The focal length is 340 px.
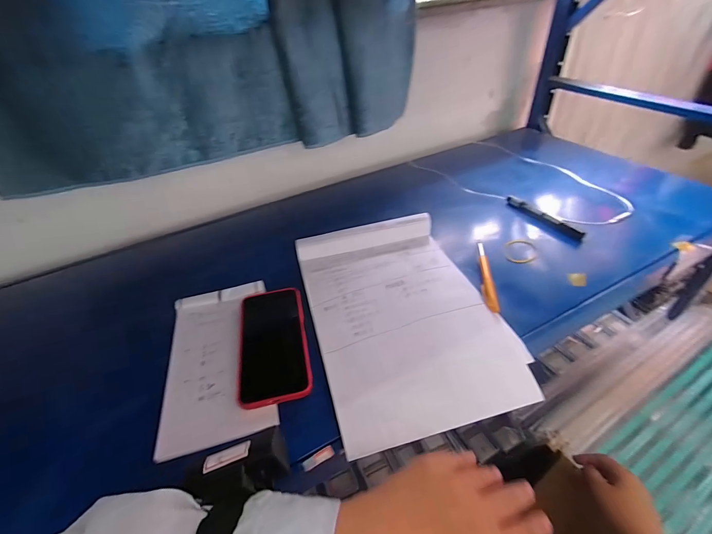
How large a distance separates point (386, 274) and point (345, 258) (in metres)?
0.077

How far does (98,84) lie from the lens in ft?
1.607

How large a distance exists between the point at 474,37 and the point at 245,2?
52.8cm

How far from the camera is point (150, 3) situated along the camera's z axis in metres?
0.459

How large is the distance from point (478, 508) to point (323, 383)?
0.614 ft

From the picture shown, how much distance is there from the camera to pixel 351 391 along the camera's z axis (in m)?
0.358

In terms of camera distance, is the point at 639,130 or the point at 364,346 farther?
the point at 639,130

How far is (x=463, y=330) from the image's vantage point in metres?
0.410

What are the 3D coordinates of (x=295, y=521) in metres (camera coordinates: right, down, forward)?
(-0.034, 0.144, 0.194)

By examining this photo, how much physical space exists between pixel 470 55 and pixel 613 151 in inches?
44.28

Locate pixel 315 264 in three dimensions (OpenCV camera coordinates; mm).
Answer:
(-62, -3, 516)

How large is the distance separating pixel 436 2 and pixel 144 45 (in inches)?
24.41

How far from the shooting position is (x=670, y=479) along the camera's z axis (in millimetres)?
548

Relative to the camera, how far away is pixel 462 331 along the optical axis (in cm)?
40.9

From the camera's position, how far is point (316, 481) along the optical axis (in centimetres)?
30.8

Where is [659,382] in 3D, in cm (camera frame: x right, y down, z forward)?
(59.6, 22.7, 67.2)

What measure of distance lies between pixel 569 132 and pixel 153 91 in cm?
109.9

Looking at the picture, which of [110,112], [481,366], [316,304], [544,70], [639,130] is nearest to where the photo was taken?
[481,366]

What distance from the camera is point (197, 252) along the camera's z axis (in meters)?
0.643

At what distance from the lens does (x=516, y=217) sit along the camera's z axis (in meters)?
0.623

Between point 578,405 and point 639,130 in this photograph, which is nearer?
point 578,405

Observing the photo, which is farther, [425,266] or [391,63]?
[391,63]

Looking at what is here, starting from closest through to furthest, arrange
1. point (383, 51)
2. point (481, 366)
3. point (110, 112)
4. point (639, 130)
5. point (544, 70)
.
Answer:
point (481, 366) < point (110, 112) < point (383, 51) < point (544, 70) < point (639, 130)
